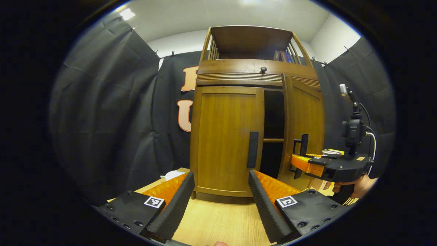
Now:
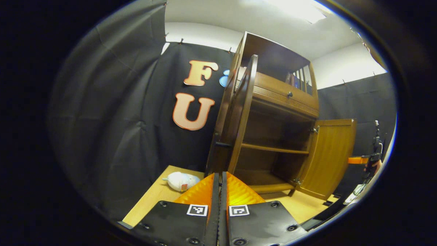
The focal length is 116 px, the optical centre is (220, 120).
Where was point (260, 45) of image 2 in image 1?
[230, 34]
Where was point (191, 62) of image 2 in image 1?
[184, 70]
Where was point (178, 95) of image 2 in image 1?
[179, 102]
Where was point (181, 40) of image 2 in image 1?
[173, 53]
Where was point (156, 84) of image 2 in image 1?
[160, 97]
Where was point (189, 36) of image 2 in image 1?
[180, 46]
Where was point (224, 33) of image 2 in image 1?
hidden
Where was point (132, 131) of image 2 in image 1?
[145, 140]
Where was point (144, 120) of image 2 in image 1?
[156, 130]
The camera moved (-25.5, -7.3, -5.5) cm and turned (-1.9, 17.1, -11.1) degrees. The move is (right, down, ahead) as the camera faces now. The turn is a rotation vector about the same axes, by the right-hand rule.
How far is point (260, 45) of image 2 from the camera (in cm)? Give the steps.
Same point in image 1: (230, 34)
Lens distortion: too large to triangulate
Estimated depth ≈ 65.8 cm
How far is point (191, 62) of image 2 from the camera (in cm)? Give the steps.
Same point in image 1: (184, 70)
Lens distortion: too large to triangulate
Estimated depth ≈ 94.0 cm
